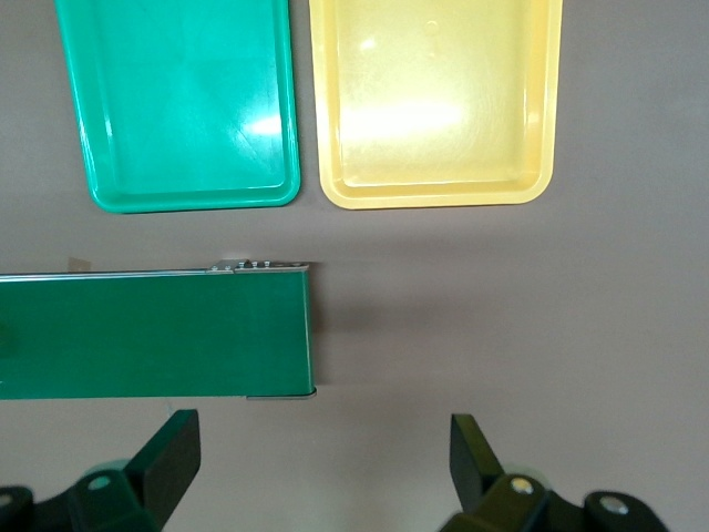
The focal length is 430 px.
depth of the spot at (341, 191)
I need it in m.
=> about 0.502m
what depth is the spot at (157, 82) at
I need it in m.
=> about 0.500m
how far away is the spot at (431, 40) from the camera in this shot
I need it in m.
=> about 0.481m
In this picture, how far from the camera is the spot at (74, 214), in m?
=> about 0.537m
Give an estimate of the distance between the spot at (29, 151) and the spot at (157, 82). I need it in m.
=> about 0.186m
Depth to the spot at (21, 366), please. I need it in m.
=> about 0.505m
Compute the depth of the spot at (205, 235) in camera coordinates. I need it in m.
=> about 0.538m
